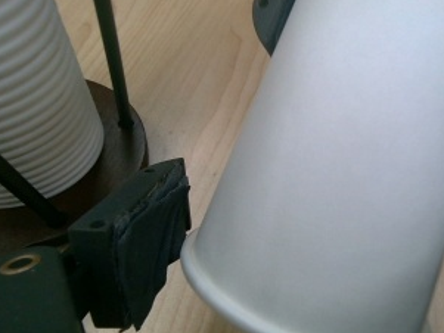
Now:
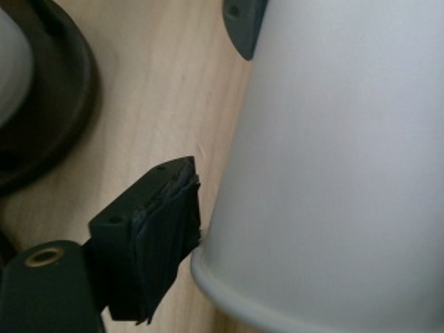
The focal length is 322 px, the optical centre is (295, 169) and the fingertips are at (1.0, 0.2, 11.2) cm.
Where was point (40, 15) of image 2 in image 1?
[120, 112]
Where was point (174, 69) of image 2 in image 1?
[209, 166]
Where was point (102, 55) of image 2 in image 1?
[154, 147]
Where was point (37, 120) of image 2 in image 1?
[92, 189]
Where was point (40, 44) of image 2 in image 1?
[111, 133]
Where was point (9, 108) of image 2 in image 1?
[77, 176]
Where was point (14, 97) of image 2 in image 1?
[83, 168]
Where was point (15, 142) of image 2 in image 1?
[69, 204]
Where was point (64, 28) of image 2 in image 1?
[133, 124]
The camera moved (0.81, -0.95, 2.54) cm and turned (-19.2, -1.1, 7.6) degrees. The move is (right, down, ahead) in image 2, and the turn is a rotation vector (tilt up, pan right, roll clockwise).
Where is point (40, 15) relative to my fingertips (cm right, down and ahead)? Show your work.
In image 1: (120, 112)
Lens distortion: small
With the camera's turn undone = (120, 112) rotated by (19.2, 1.1, -7.6) degrees = (95, 18)
Parallax in x = 95 - 40 = 55 px
Pixels from centre = 95 - 295 = -200 px
Depth = (focal length · move right - pixels from centre · move ahead) / parallax = (322 · 0.81 - (-200) · 2.54) / 55 = (260.82 - (-508)) / 55 = 768.82 / 55 = 14.0 cm
Right of the camera ≈ -11.2 cm
Down from the camera ≈ -6.8 cm
Offset = (right, down, depth) - fingertips = (-11.2, -6.8, 14.0) - (1.0, 0.2, 11.2) = (-12.2, -7.0, 2.8) cm
Between the fingers? no
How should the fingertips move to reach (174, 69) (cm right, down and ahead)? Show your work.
In image 1: (209, 166)
Lens distortion: small
With the camera's turn undone = (209, 166) rotated by (19.2, 1.1, -7.6) degrees = (204, 66)
Parallax in x = 204 - 174 = 30 px
Pixels from centre = 204 - 295 = -91 px
Depth = (focal length · move right - pixels from centre · move ahead) / parallax = (322 · 0.81 - (-91) · 2.54) / 30 = (260.82 - (-231.14)) / 30 = 491.96 / 30 = 16.4 cm
Right of the camera = (x - centre x) · depth / focal length = (174 - 295) · 16.4 / 322 = -6.2 cm
Down from the camera = (y - centre y) · depth / focal length = (69 - 169) · 16.4 / 322 = -5.1 cm
Offset = (right, down, depth) - fingertips = (-6.2, -5.1, 16.4) - (1.0, 0.2, 11.2) = (-7.2, -5.3, 5.2) cm
Between the fingers? no
